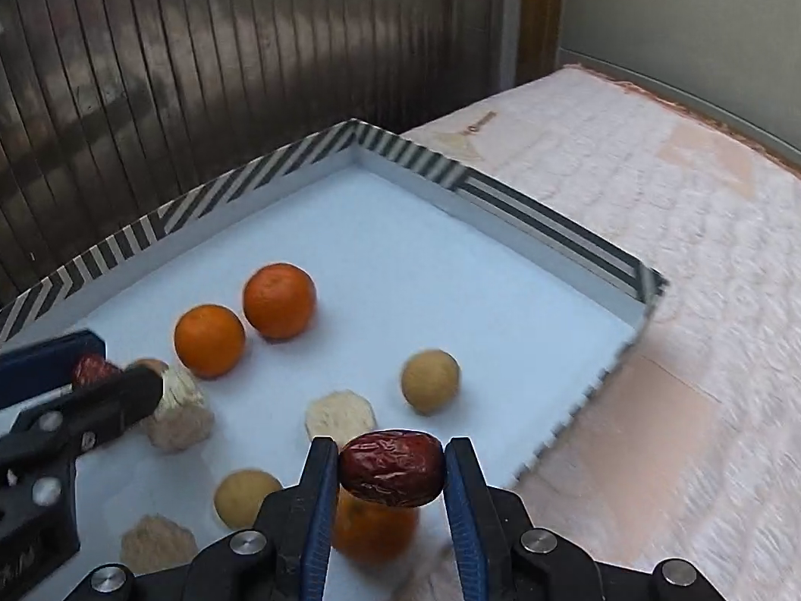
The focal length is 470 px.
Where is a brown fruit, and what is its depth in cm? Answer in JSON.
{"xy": [397, 468], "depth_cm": 11.1}
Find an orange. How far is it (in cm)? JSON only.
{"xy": [208, 338], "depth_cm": 18.7}
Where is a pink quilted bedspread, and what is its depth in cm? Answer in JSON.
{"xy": [747, 445], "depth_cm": 16.7}
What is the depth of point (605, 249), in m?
0.205
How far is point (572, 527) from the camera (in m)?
0.154
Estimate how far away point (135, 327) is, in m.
0.223
